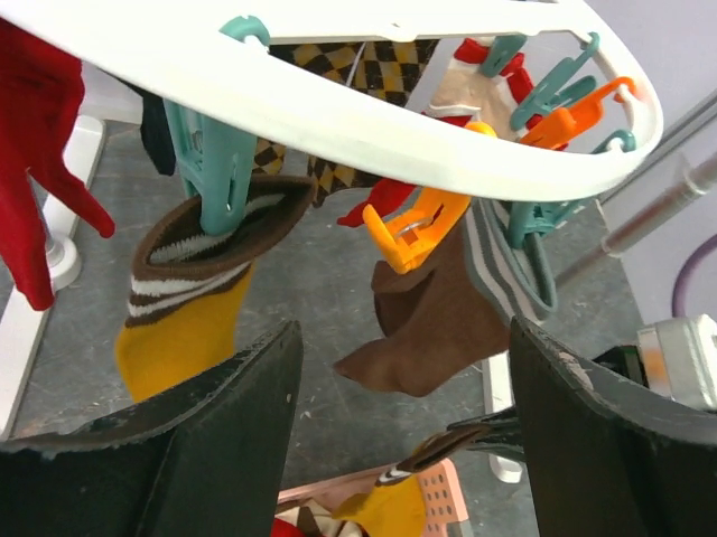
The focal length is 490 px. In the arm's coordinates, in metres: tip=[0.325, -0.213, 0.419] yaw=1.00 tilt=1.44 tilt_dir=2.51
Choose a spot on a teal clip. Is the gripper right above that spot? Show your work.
Teal clip: pixel (213, 145)
Going straight down, the gripper lands at: (239, 490)
Error right in the image ≈ -0.064 m
Error up in the image ≈ 0.036 m
Image right, in the arm's axes = (cos(yaw), sin(yaw)) = (cos(1.00), sin(1.00)) = (0.540, 0.841)
Image up, in the arm's axes = (-sin(yaw), cos(yaw)) = (-0.841, 0.540)
Move = error right × image right + error up × image up = -0.064 × (0.540, 0.841) + 0.036 × (-0.841, 0.540) = (-0.065, -0.034) m
Target = tip + move = (0.325, -0.213) + (-0.065, -0.034) = (0.260, -0.247) m
Length of the move = √((-0.065)² + (-0.034)²) = 0.073 m
Lined up (within 0.02 m)? 0.073 ≥ 0.02, so no
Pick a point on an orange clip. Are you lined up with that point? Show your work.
Orange clip: pixel (573, 120)
Going straight down, the gripper lands at: (239, 490)
Error right in the image ≈ 0.090 m
Error up in the image ≈ 0.129 m
Image right, in the arm's axes = (cos(yaw), sin(yaw)) = (cos(1.00), sin(1.00)) = (0.540, 0.841)
Image up, in the arm's axes = (-sin(yaw), cos(yaw)) = (-0.841, 0.540)
Move = error right × image right + error up × image up = 0.090 × (0.540, 0.841) + 0.129 × (-0.841, 0.540) = (-0.060, 0.145) m
Target = tip + move = (0.325, -0.213) + (-0.060, 0.145) = (0.265, -0.068) m
Length of the move = √((-0.060)² + 0.145²) = 0.157 m
Lined up (within 0.02 m)? 0.157 ≥ 0.02, so no
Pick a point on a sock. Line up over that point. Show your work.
Sock: pixel (194, 267)
Going straight down, the gripper lands at: (239, 490)
Error right in the image ≈ -0.064 m
Error up in the image ≈ 0.022 m
Image right, in the arm's axes = (cos(yaw), sin(yaw)) = (cos(1.00), sin(1.00)) = (0.540, 0.841)
Image up, in the arm's axes = (-sin(yaw), cos(yaw)) = (-0.841, 0.540)
Move = error right × image right + error up × image up = -0.064 × (0.540, 0.841) + 0.022 × (-0.841, 0.540) = (-0.053, -0.042) m
Target = tip + move = (0.325, -0.213) + (-0.053, -0.042) = (0.272, -0.255) m
Length of the move = √((-0.053)² + (-0.042)²) = 0.068 m
Lined up to begin with (within 0.02 m)? 0.068 ≥ 0.02, so no
